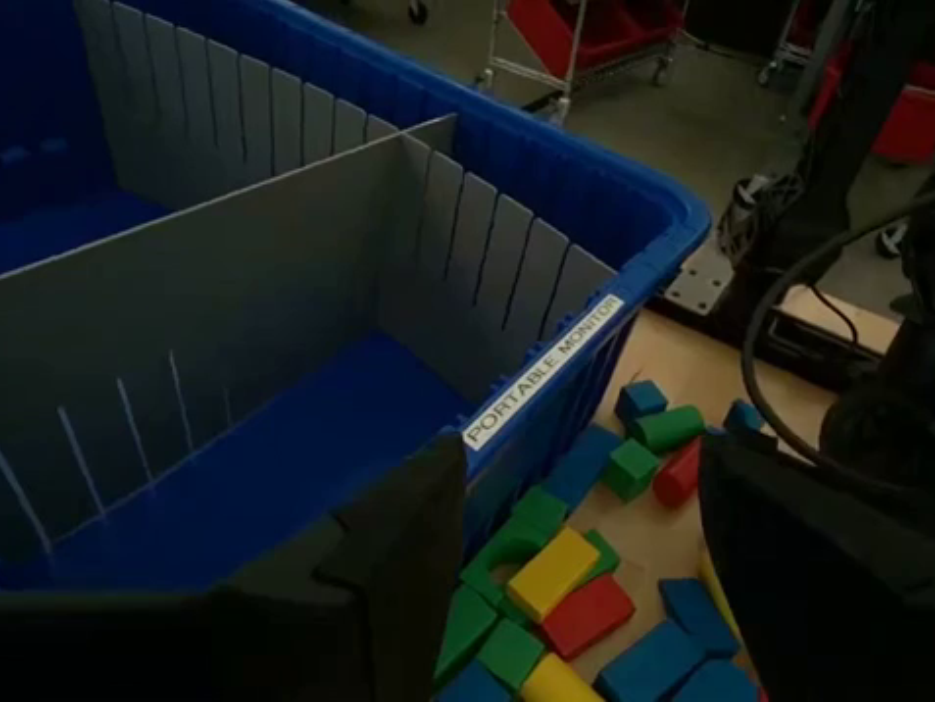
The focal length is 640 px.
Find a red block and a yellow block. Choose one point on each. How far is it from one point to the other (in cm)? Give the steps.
Red block: at (596, 606), depth ≈ 39.9 cm
Yellow block: at (557, 567), depth ≈ 40.0 cm
Offset in the image plane ≈ 3.5 cm
Depth offset = 40.0 - 39.9 = 0.1 cm
Straight-line distance = sqrt(offset in the image plane^2 + depth offset^2) = sqrt(3.5^2 + 0.1^2) = 3.5 cm
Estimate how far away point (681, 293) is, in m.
0.680
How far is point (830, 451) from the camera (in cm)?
40.0
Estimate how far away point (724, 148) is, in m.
3.187
